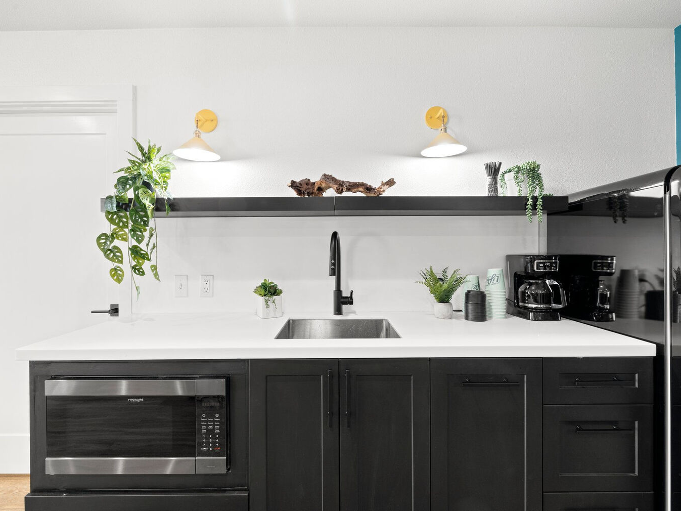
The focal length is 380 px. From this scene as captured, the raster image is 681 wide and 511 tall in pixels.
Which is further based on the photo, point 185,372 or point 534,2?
point 534,2

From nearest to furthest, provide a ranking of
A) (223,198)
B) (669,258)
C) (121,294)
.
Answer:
(669,258)
(223,198)
(121,294)

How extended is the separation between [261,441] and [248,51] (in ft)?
6.14

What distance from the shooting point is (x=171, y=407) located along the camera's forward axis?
1305 mm

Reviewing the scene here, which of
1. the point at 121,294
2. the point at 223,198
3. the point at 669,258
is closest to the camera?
the point at 669,258

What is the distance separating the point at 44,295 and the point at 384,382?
1.93 meters

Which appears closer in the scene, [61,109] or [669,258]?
[669,258]

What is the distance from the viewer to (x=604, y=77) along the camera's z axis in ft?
6.66

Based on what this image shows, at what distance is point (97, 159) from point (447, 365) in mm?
2047

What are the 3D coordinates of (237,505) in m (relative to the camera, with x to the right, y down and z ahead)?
(-0.35, 0.85, 1.28)

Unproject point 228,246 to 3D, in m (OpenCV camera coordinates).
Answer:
(-0.60, -0.05, 2.00)

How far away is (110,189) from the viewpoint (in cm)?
200

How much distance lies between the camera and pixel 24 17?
1875 millimetres

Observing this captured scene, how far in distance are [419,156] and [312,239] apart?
0.72 m

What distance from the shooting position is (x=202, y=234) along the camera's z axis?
199 centimetres

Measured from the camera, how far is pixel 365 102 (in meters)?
2.01

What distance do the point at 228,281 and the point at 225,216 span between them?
34 centimetres

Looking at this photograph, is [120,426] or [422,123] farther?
[422,123]

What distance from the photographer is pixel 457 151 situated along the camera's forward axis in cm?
191

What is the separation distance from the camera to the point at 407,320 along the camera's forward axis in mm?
1782

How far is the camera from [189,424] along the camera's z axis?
131 centimetres

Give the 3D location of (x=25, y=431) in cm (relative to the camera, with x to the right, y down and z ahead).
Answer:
(-171, 96, 203)

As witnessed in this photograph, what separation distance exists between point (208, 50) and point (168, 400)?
173 centimetres
